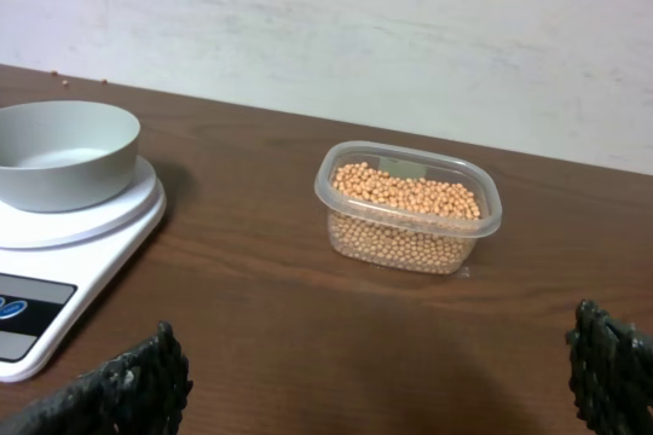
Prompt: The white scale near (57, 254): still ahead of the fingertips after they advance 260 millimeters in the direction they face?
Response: no

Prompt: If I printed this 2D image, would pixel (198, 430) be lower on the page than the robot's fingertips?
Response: yes

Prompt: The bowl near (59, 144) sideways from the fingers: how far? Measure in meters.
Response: left 0.275 meters

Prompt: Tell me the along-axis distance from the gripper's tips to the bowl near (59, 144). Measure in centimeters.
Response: 26.7 centimeters

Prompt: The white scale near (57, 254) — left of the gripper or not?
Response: yes

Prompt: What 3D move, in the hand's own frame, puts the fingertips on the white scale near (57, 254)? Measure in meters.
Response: left 0.225 meters, down 0.071 meters, forward 0.171 meters

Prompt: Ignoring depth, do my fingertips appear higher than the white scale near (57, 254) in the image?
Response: no

